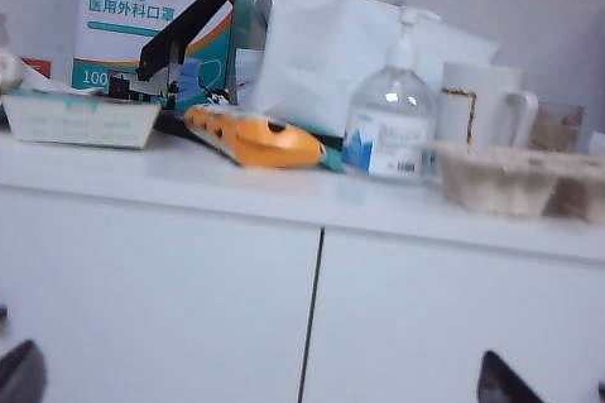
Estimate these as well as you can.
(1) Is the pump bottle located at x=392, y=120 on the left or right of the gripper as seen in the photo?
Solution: Pretty sure it's right.
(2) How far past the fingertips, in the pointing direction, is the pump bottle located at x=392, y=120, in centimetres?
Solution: Around 38.3 cm forward.
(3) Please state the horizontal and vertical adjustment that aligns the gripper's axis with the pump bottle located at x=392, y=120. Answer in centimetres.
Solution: You'd move 7.2 cm right and 17.7 cm down.
